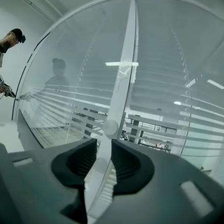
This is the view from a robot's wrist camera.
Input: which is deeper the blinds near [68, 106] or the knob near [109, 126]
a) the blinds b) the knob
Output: a)
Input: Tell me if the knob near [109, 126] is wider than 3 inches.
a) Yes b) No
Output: b)
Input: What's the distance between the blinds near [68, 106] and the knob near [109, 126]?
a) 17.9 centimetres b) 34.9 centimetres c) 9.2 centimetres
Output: a)
